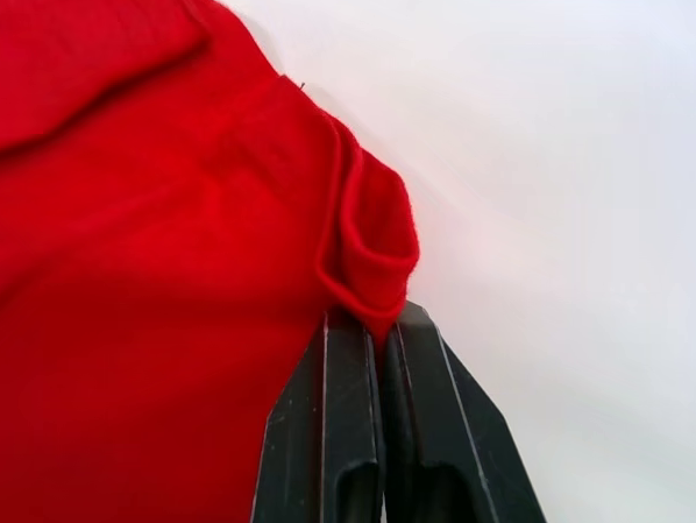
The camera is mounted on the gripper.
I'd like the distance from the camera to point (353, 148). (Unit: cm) roughly 10.5 cm
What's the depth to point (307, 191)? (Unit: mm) roughly 107 mm
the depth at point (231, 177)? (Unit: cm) roughly 11.9 cm
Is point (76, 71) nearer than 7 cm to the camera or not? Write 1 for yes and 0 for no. 0
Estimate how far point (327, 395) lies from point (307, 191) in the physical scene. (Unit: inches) roughly 2.2 in
